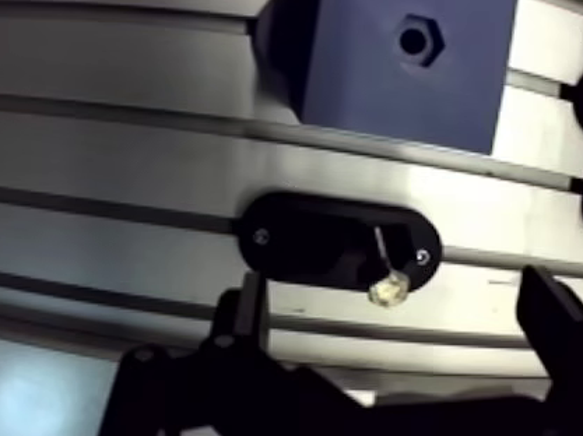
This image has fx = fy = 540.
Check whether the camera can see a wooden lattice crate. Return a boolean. false
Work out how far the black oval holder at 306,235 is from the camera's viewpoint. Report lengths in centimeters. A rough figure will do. about 26cm
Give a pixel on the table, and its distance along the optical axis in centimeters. 62,151, 25cm
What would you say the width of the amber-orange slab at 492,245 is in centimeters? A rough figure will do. no amber-orange slab in this image
